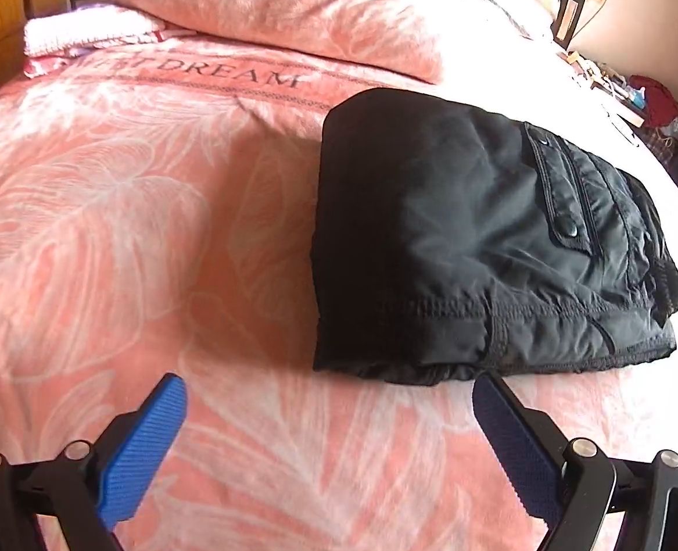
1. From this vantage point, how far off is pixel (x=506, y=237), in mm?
202 millimetres or so.
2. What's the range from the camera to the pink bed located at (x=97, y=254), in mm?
Close to 209 millimetres.
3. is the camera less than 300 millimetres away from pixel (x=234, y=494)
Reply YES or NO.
YES
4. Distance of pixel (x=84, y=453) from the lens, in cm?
About 6.2 centimetres from the camera.
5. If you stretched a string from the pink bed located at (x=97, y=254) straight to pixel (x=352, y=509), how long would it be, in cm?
I get 23.0 centimetres.
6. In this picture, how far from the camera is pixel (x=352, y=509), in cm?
About 15.8 centimetres from the camera.
